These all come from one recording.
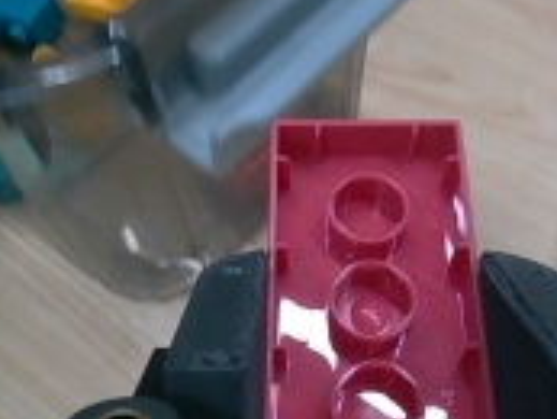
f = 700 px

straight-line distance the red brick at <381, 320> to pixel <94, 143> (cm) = 8.5
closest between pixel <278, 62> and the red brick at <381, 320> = red brick at <381, 320>
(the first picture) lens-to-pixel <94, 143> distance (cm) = 15.4
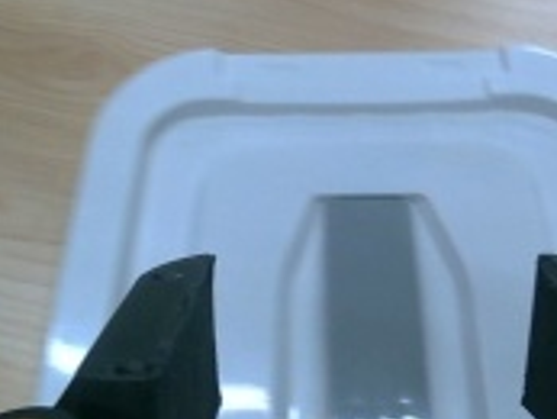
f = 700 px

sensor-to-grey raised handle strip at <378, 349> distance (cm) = 17.8
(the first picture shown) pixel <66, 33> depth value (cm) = 33.2
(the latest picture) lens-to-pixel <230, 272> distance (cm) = 19.6
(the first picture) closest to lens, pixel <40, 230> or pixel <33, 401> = pixel <33, 401>
